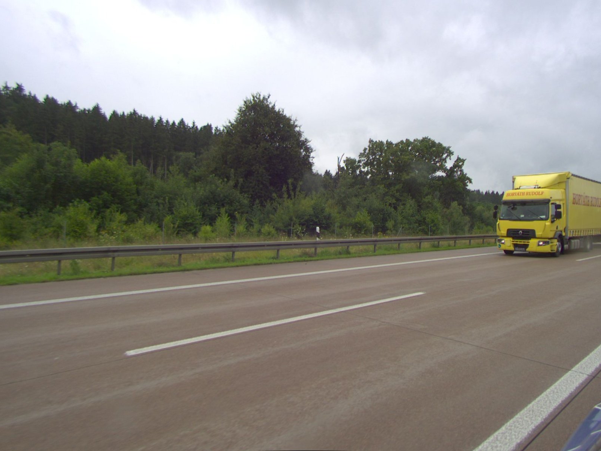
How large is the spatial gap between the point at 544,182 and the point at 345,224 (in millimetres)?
22204

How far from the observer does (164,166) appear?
39.5m

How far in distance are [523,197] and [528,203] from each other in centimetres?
131

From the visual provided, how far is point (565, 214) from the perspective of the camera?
17564mm

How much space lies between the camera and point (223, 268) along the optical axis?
473 inches

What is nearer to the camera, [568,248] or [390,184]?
[568,248]

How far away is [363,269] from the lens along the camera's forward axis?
11.8 m

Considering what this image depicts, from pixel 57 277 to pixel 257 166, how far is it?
111 feet

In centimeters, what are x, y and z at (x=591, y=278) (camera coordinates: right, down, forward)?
(796, 138, 1007)

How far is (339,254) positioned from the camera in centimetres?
1621

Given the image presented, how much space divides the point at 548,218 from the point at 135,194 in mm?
30197

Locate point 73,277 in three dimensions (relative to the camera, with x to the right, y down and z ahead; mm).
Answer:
(-5933, 1296, 9870)

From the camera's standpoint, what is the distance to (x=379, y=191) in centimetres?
5294

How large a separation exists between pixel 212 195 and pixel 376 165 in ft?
102

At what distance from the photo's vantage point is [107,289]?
8.16 meters

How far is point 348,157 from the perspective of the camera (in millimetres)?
65209

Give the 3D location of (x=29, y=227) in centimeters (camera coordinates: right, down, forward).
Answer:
(-1568, 10, 2186)

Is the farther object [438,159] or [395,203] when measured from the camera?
[438,159]

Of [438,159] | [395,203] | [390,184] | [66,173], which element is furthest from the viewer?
[438,159]

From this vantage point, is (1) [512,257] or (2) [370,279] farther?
(1) [512,257]

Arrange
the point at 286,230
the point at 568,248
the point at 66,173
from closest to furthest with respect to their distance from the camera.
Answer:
1. the point at 568,248
2. the point at 66,173
3. the point at 286,230

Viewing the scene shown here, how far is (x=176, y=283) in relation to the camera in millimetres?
8996

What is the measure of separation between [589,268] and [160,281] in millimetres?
13107
